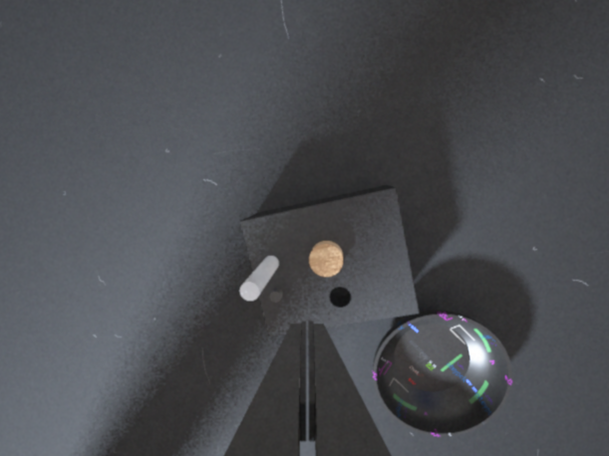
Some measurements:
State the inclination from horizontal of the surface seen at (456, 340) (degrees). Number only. 1
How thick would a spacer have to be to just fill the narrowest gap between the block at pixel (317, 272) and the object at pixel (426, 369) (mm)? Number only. 9
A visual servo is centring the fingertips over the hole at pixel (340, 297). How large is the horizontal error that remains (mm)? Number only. 17
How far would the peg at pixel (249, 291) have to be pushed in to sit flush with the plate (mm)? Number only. 46
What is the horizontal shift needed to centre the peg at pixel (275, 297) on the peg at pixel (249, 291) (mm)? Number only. 19
